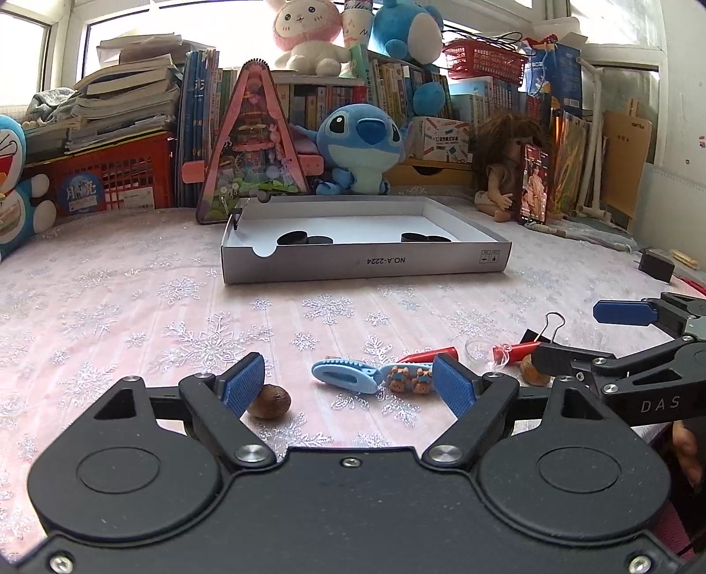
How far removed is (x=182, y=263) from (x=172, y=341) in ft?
0.446

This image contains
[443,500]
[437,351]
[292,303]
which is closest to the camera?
[443,500]

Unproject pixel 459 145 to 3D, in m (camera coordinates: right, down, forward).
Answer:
(0.241, -0.295, 0.666)

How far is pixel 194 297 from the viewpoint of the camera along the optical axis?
0.258 meters

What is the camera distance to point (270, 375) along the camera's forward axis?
0.615 ft

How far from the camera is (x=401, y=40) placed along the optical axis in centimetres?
57.2

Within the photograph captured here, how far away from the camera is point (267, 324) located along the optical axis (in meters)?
0.235

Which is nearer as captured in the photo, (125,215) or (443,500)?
(443,500)

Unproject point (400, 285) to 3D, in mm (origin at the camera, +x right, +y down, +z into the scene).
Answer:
(46, 6, 304)

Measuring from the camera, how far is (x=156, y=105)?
42.3cm

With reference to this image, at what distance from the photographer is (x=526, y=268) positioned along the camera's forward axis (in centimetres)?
37.0

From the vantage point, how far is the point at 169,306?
9.48 inches

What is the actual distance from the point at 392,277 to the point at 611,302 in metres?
0.205

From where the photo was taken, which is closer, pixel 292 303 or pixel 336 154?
pixel 292 303

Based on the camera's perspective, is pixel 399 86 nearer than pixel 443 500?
No

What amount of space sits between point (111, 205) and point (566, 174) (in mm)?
1059

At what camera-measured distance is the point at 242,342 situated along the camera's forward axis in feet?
0.695

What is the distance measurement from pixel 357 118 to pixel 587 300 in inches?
16.52

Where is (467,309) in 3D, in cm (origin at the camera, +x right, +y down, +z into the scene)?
(10.1, 2.7, 27.2)

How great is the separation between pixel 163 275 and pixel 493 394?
304 millimetres

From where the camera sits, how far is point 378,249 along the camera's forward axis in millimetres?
299

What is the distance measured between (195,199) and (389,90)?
0.463 meters

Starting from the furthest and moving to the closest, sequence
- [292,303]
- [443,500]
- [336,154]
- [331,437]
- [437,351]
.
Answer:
[336,154] > [292,303] > [437,351] > [331,437] > [443,500]
